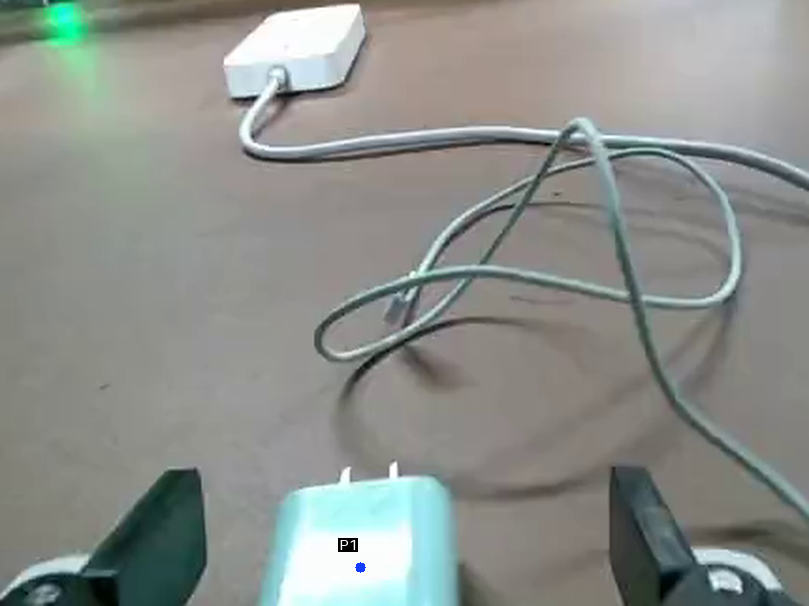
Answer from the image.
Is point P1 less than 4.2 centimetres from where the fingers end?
yes

